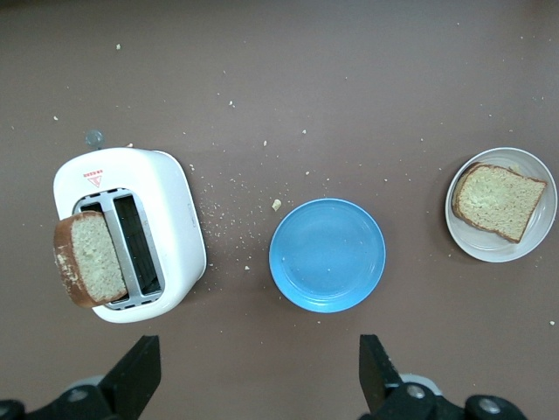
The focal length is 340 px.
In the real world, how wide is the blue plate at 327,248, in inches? 7.8 inches.
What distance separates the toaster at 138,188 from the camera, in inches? 16.2 inches.
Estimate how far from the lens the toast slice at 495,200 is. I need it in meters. 0.573 meters.
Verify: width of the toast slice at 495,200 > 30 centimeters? Nope.
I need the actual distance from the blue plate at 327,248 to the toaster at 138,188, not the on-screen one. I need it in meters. 0.322 meters.
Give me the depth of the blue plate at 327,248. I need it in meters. 0.588 meters.
